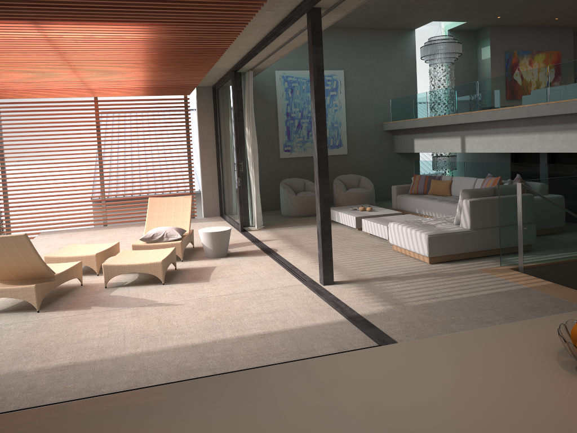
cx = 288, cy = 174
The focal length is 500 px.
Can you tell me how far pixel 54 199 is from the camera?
34.5 ft

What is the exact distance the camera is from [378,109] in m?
12.5

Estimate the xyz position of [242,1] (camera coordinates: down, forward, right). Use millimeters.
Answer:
(-1461, 4214, -393)

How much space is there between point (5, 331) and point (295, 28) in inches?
175

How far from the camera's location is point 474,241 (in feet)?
20.1

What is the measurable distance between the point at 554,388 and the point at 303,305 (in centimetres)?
368

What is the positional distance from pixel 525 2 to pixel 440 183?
4.46 m

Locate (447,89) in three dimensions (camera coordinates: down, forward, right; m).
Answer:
(-1.73, 10.19, 3.25)

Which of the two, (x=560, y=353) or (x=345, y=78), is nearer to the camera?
(x=560, y=353)

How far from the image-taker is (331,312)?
458 centimetres

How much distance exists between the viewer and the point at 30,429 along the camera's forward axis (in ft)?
3.81

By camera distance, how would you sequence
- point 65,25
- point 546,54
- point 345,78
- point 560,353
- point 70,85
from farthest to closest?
point 546,54 → point 345,78 → point 70,85 → point 65,25 → point 560,353

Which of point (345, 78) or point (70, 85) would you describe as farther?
point (345, 78)

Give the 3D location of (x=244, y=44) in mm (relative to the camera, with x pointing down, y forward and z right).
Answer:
(-1801, 6880, -603)

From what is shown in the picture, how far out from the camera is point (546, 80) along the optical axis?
771cm

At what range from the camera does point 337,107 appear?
39.8ft

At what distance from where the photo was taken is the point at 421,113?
36.7 feet

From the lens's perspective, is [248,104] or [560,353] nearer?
[560,353]

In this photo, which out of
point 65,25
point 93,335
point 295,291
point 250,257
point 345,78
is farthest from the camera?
point 345,78

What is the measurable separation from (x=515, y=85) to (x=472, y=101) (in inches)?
45.2

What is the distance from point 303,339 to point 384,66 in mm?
9680

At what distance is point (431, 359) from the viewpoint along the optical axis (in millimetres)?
1413

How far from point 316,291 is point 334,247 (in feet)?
7.23
